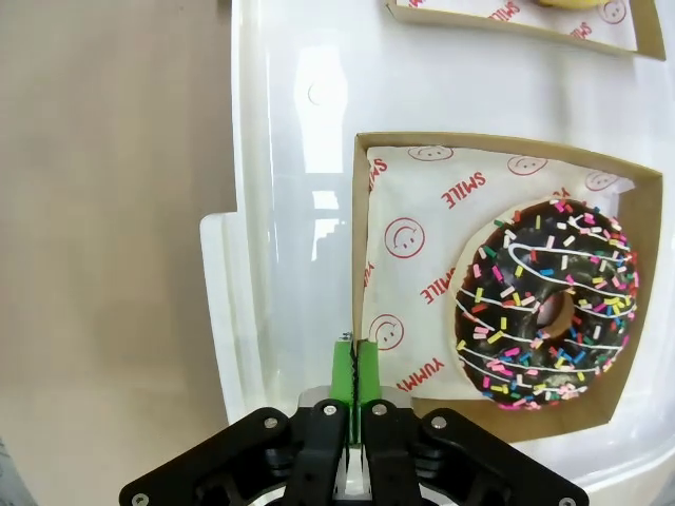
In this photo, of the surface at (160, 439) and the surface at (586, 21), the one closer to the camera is the surface at (586, 21).
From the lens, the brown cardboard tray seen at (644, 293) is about six inches away.
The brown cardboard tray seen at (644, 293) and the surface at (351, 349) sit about six inches from each other.
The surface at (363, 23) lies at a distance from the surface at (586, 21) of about four inches.
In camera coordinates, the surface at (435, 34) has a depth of six inches.
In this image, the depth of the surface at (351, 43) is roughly six inches.
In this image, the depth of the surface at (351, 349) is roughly six inches.
